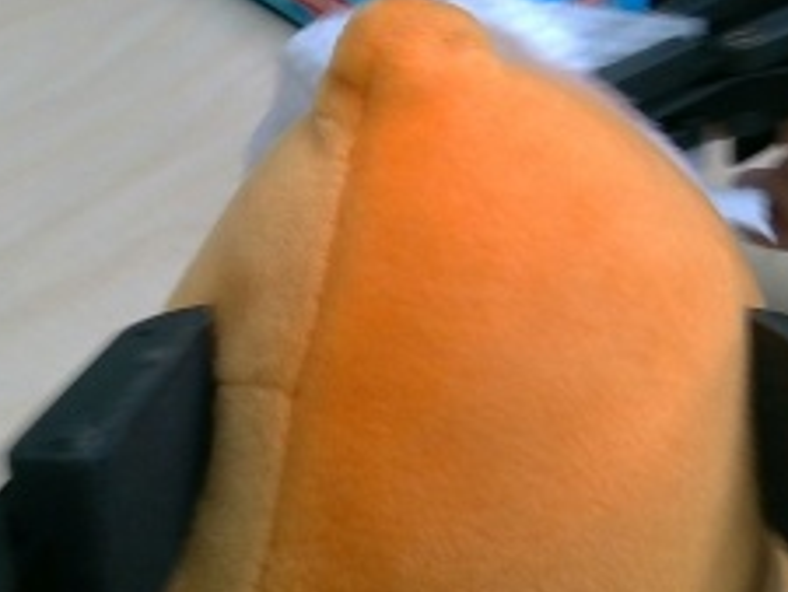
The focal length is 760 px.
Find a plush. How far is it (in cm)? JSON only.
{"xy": [481, 555], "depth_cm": 7.8}
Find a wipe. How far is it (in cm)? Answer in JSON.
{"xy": [572, 36], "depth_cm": 14.5}
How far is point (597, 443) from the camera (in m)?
0.081
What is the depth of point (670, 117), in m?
0.152
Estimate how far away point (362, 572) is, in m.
0.078
